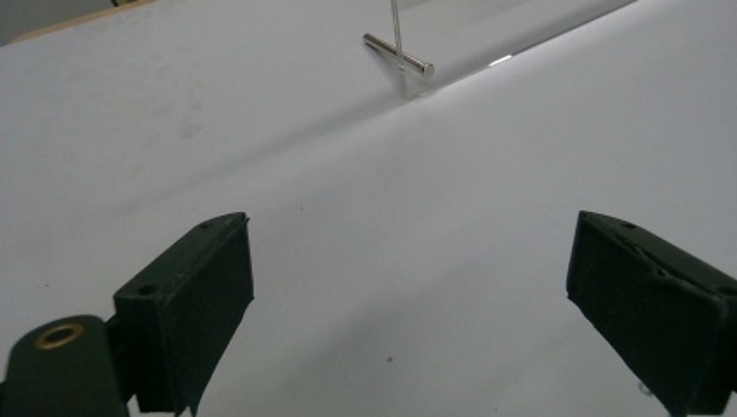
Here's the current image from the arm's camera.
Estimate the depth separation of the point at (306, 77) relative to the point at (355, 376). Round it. 10 centimeters
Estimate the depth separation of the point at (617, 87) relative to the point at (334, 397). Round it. 8 centimeters
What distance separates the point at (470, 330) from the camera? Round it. 14 centimeters
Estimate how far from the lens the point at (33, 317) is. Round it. 15 centimeters
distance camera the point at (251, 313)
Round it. 15 centimeters
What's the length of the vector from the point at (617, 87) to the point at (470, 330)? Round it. 17 centimeters
